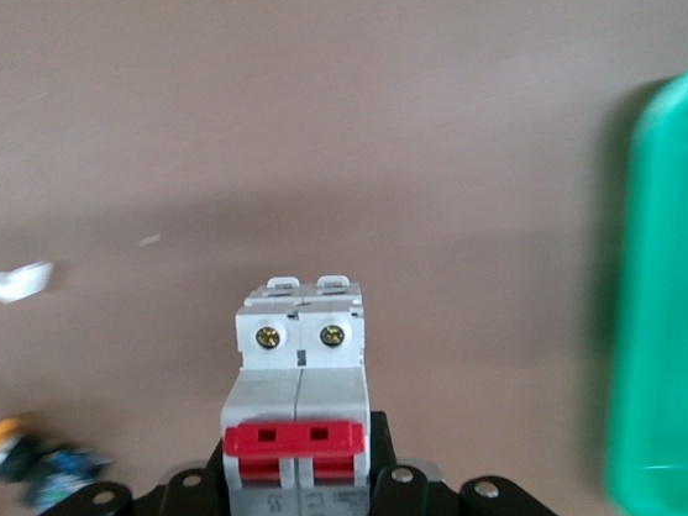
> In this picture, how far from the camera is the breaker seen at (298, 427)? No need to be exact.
The picture puts the breaker seen at (298, 427) at a depth of 4 inches.
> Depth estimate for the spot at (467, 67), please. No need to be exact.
The spot at (467, 67) sits 10 inches from the camera.
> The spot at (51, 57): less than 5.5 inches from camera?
Nope.
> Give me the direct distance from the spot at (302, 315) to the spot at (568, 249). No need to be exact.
The vector from the spot at (302, 315) to the spot at (568, 249) has a length of 8 inches.
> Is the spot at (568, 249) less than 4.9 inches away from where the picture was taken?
Nope.
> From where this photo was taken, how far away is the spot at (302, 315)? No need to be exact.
The camera depth at the spot at (302, 315) is 5 inches.
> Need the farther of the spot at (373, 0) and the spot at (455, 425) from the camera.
Ranking the spot at (373, 0) and the spot at (455, 425) by depth, the farther comes out as the spot at (455, 425).
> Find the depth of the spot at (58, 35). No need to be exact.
In camera coordinates, the spot at (58, 35) has a depth of 11 inches.
